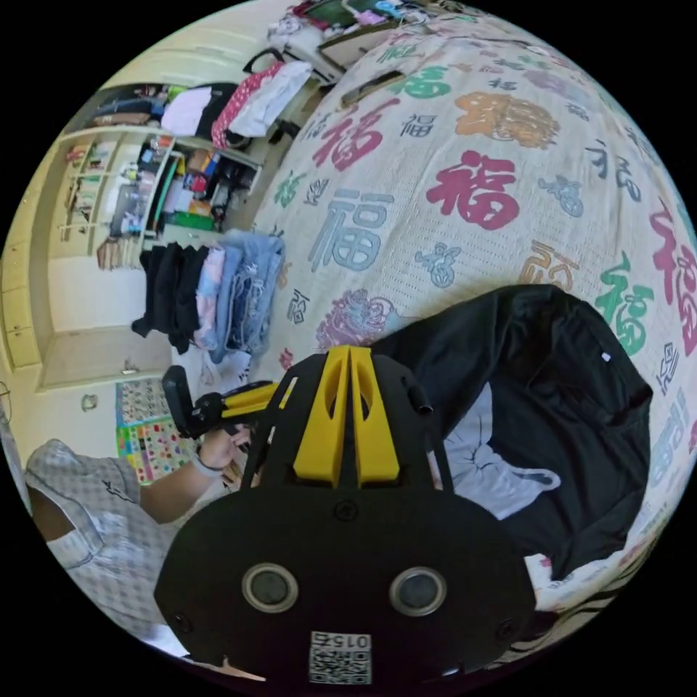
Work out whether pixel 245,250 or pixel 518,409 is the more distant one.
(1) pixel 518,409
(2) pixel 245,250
2
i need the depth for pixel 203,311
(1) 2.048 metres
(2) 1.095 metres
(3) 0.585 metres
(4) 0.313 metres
4
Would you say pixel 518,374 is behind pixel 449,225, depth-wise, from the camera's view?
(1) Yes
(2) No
2
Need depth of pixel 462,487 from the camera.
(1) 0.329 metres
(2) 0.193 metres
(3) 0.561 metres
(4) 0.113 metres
2
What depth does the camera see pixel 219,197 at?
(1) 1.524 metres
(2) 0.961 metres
1
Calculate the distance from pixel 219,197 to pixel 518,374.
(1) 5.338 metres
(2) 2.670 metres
2
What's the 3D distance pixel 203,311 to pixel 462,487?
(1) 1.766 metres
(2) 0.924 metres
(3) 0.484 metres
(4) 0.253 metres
3
